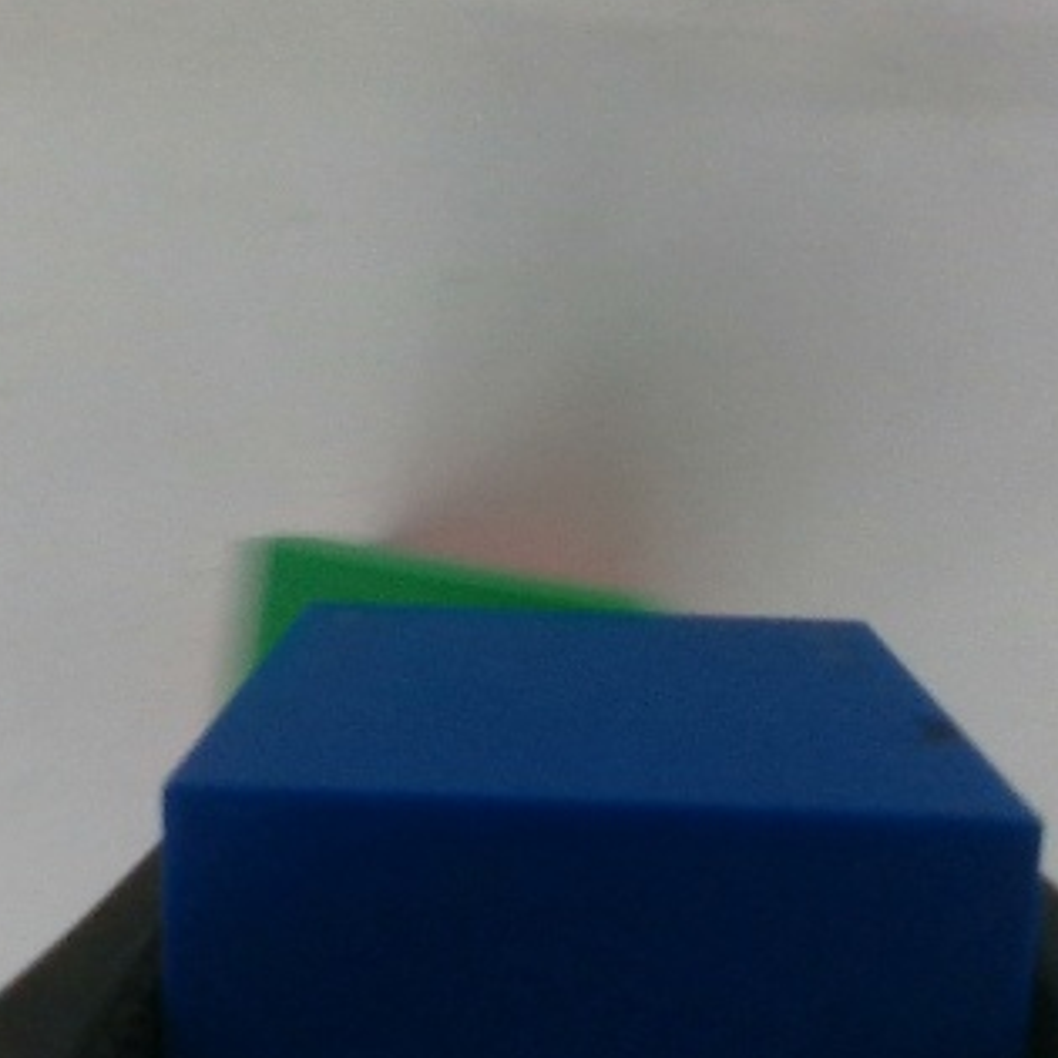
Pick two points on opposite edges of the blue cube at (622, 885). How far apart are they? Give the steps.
True size ≈ 5.3 cm
Edges: (166, 885), (1039, 885)
Size in pixels = 1039 − 166 = 873 px
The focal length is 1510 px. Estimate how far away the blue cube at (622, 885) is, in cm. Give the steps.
Distance from the camera = focal length × true size / size in pixels = 1510 × 5.3 / 873 = 9.2 cm
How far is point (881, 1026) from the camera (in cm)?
9.3
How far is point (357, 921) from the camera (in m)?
0.09
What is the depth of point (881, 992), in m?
0.09
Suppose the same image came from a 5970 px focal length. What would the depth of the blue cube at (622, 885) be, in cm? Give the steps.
Distance from the camera = focal length × true size / size in pixels = 5970 × 5.3 / 873 = 36.2 cm
